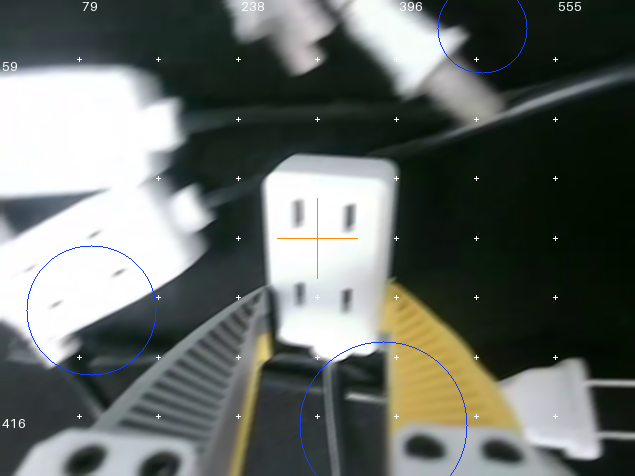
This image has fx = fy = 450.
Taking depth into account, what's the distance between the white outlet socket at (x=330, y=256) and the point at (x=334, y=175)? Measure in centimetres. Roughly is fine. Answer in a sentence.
It comes to 2 centimeters.

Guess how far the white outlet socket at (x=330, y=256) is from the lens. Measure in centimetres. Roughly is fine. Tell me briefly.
11 centimeters from the camera.

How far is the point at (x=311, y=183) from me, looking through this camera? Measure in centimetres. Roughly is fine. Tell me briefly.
Approximately 10 centimeters.

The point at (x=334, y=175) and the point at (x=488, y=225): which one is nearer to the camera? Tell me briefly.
Closer: the point at (x=334, y=175)

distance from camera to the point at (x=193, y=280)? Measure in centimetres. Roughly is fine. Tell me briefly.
Maybe 14 centimeters.

